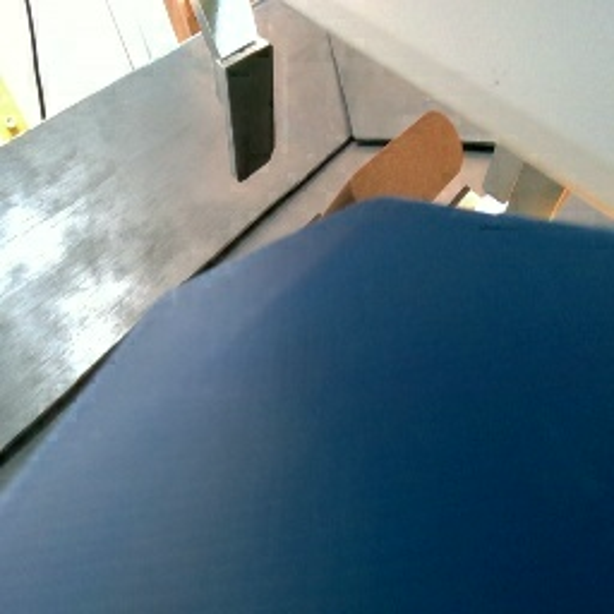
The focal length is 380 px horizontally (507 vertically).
<question>Is the point at x=289, y=145 more remote from the camera than the point at x=29, y=322?</question>
<answer>Yes</answer>
<question>how far past the point at x=109, y=109 is the point at x=279, y=32, depth-wise
Use inches.</question>
<answer>4 inches</answer>
<question>How far apart, point to point, are the point at x=29, y=322 and the point at x=214, y=217 (inches)?</question>
<answer>7 inches</answer>
